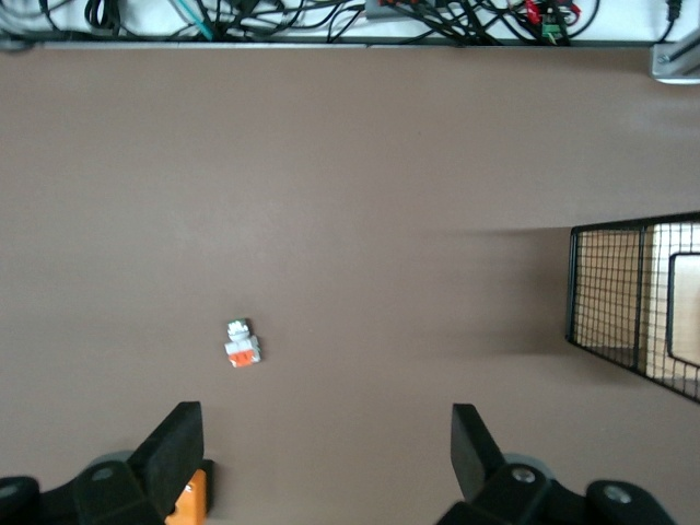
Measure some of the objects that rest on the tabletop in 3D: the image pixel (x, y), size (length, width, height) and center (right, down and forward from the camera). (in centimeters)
1. small white orange toy: [242, 349]; [6.3, 4.2, 2.8]; [-15.2, 11.2, 59.5] cm

